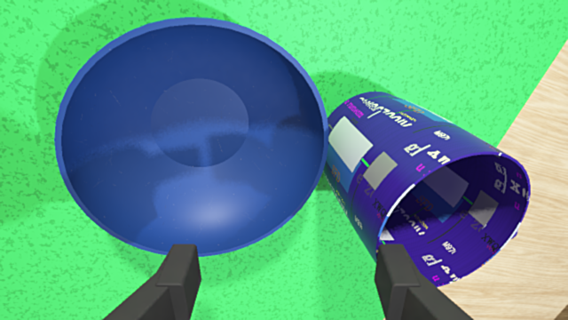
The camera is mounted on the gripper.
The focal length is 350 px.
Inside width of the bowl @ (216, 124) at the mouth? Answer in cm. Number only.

12.0

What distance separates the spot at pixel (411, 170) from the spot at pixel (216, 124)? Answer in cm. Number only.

11.2

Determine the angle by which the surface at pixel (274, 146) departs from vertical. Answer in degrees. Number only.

55

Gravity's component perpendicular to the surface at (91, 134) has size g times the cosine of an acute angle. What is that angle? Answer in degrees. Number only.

52

